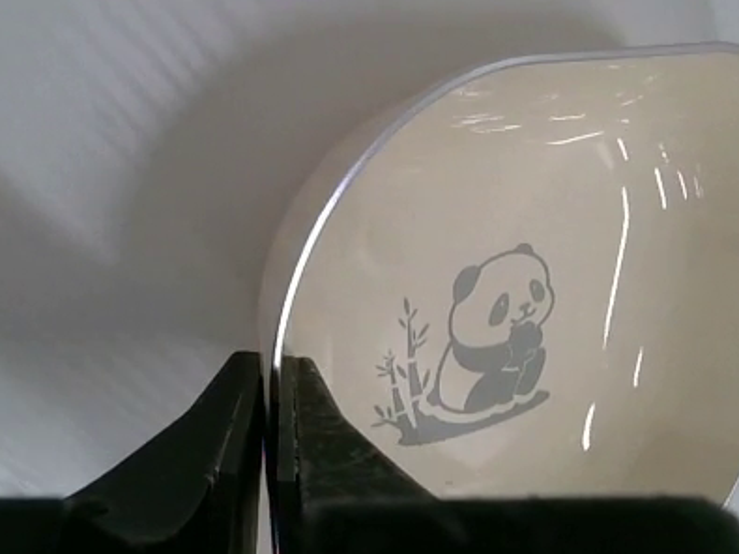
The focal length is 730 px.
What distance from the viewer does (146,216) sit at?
0.445ft

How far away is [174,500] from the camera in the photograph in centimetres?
7.5

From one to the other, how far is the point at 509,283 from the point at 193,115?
0.272 ft

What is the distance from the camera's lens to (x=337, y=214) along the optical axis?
0.145 metres

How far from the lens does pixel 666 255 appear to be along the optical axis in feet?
0.637

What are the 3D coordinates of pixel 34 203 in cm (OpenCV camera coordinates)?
(-5.9, -1.3, 12.5)

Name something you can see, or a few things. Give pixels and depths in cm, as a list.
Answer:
- cream plate (579,261): 18.3 cm

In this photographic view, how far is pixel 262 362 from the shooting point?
140mm

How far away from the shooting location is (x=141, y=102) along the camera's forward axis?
128 mm

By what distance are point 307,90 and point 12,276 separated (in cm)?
6.5

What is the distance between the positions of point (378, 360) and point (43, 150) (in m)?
0.081

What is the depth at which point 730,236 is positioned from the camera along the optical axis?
0.194 m

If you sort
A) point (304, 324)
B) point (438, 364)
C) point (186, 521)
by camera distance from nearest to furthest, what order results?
point (186, 521) < point (304, 324) < point (438, 364)

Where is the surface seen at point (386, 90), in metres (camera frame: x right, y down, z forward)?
(0.003, -0.038, 0.150)

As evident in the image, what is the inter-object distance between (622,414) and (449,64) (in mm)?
107

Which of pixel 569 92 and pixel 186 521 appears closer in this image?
pixel 186 521

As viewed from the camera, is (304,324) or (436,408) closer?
(304,324)

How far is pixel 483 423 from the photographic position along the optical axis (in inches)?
7.20
